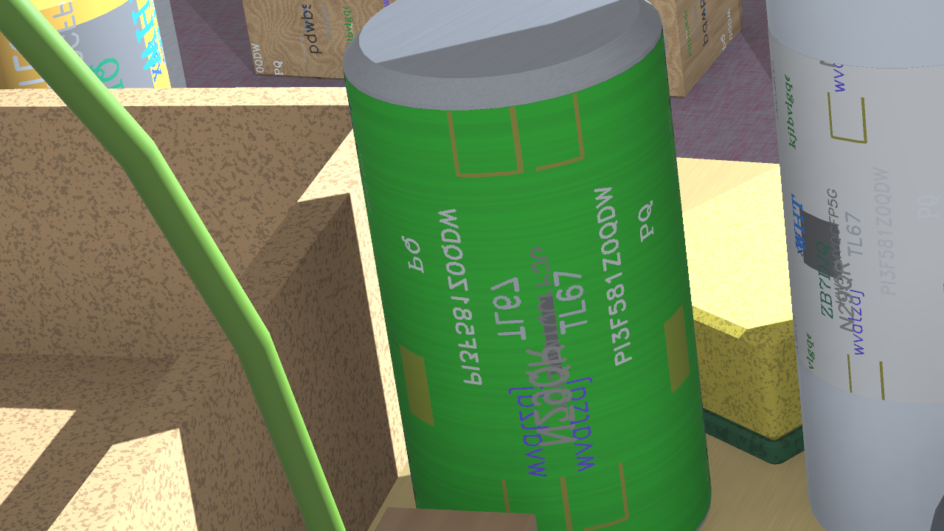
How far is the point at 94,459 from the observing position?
627 millimetres

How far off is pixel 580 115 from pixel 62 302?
0.707 feet

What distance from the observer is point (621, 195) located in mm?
514

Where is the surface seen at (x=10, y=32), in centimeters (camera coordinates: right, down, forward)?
(-4.4, -2.2, 24.3)

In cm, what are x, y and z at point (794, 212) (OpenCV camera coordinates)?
(6.7, -1.1, 53.0)

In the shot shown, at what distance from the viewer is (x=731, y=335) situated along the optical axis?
22.87 inches

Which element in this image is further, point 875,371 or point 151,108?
point 151,108

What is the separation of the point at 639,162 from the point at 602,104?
18 mm

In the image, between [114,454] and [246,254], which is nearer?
[114,454]

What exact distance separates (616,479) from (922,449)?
64 millimetres

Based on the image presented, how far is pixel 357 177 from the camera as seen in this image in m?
0.580

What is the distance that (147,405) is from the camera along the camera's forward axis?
497 millimetres

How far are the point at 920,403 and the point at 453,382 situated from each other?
0.096 m

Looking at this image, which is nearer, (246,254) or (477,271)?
(477,271)

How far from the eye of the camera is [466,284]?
518 millimetres

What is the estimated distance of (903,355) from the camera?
0.524 m

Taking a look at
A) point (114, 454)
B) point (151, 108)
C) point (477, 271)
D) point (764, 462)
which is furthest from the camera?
point (151, 108)

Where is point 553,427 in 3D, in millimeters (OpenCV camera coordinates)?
(17, 33, 530)

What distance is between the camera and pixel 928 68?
0.493 meters

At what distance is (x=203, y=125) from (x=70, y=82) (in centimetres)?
38.6

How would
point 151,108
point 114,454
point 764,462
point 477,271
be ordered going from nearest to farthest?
point 114,454, point 477,271, point 764,462, point 151,108

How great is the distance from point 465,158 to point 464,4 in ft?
0.153

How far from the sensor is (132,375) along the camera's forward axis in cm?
66.3
